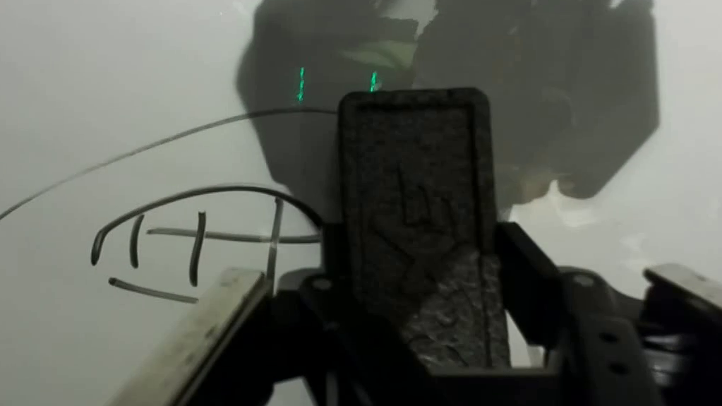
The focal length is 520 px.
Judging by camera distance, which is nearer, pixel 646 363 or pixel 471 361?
pixel 646 363

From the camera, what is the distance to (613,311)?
11.4 centimetres

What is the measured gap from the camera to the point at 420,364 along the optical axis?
0.09 metres

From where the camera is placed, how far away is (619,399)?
0.269 feet

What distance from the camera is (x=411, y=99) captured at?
0.16m

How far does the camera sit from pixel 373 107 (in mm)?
159

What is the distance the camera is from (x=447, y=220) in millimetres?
156

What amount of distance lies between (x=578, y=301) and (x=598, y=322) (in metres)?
0.01

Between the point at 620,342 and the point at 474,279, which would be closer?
the point at 620,342

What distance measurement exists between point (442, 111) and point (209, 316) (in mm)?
94

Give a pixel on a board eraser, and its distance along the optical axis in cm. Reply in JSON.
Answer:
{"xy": [414, 181], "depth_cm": 15.7}

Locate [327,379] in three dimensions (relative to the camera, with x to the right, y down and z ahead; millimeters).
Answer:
(-7, 37, 107)

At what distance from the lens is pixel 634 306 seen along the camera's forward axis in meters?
0.13

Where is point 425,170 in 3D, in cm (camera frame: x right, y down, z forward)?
(1.9, -1.0, 15.8)

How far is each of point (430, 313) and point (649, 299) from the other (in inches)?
2.19

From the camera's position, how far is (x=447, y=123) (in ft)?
0.53

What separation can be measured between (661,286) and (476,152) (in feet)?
0.20
